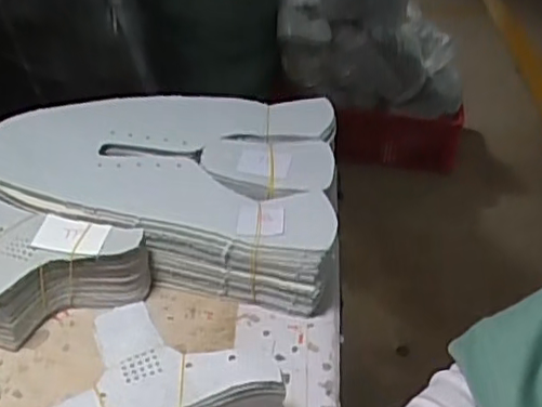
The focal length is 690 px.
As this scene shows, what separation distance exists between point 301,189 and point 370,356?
1063 mm

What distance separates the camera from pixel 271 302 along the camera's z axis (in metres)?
0.46

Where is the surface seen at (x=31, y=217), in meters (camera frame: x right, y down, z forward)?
(-0.159, 0.009, 0.461)

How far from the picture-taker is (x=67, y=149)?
1.727 ft

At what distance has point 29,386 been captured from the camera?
41.2 centimetres

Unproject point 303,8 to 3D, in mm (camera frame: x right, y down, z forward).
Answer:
(86, -520, 1831)

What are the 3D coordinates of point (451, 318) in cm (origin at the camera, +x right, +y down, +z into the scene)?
(45.6, 29.1, 172.9)

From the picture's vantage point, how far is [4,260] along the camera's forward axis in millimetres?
429

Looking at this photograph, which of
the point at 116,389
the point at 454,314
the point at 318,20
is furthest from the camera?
the point at 318,20

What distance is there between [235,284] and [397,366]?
1155 mm

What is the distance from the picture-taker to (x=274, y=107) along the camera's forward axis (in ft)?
1.92

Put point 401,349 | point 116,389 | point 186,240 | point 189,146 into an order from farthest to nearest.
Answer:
1. point 401,349
2. point 189,146
3. point 186,240
4. point 116,389

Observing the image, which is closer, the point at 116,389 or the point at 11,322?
the point at 116,389

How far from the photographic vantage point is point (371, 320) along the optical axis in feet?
5.03

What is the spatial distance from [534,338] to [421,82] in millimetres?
1655

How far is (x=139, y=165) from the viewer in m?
0.51

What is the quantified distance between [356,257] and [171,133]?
1.06 meters

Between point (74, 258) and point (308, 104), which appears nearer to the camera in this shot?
point (74, 258)

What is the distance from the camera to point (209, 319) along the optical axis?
0.46m

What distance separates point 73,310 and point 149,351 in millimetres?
107

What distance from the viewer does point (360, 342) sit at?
4.828 feet

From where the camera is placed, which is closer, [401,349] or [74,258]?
[74,258]

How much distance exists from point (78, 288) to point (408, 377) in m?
1.21
